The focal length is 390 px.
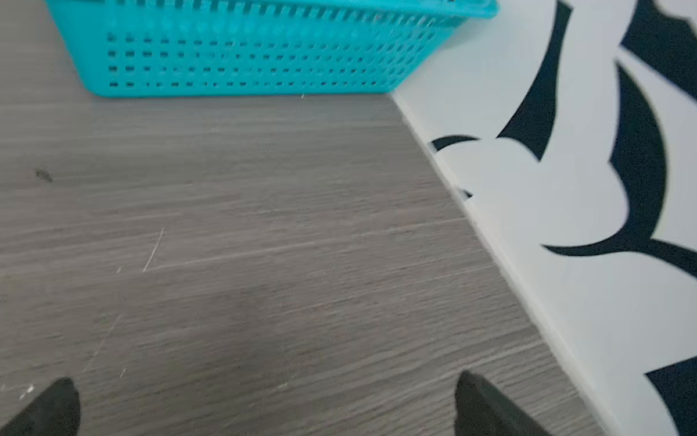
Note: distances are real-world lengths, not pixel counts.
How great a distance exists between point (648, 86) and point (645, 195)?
0.066 m

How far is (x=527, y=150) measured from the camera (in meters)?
0.360

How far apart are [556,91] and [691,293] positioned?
147mm

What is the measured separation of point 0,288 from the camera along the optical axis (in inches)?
6.54

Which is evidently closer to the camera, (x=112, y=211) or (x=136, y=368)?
(x=136, y=368)

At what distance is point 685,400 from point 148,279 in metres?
0.335

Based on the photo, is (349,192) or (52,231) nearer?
(52,231)

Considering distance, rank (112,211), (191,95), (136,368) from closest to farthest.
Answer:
(136,368) → (112,211) → (191,95)

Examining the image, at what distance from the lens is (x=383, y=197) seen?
1.004 feet

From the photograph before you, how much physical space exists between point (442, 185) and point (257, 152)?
155mm

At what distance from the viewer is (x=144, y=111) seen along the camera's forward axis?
0.257 meters

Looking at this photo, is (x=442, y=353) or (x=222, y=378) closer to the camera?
(x=222, y=378)

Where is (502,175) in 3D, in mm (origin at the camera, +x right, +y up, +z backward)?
(132, 38, -381)

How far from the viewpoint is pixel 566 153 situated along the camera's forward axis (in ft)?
1.099

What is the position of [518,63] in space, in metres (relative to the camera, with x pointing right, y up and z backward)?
(0.140, 0.125, -0.354)

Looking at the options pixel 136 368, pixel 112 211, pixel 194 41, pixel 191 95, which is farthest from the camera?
pixel 191 95

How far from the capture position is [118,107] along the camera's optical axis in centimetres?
25.0

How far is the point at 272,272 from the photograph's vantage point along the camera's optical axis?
234 mm

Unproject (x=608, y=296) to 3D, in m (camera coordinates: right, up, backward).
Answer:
(0.179, -0.049, -0.328)

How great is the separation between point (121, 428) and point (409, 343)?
6.15 inches

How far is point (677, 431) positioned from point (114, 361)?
1.131ft

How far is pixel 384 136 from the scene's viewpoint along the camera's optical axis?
0.349 m

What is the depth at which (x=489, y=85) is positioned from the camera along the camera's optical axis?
0.380 m
